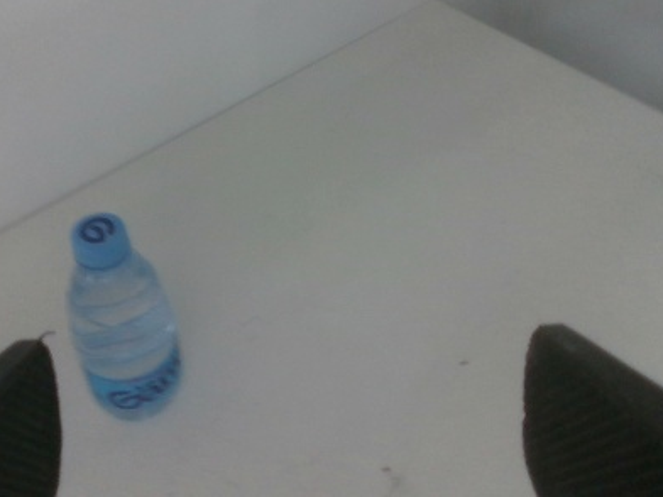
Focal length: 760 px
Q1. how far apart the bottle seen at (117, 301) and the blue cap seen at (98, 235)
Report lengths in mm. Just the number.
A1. 44

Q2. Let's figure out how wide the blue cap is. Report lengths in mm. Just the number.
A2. 32

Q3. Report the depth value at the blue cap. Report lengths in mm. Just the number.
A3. 436

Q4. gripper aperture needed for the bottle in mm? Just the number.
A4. 62

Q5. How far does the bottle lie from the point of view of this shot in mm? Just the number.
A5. 453

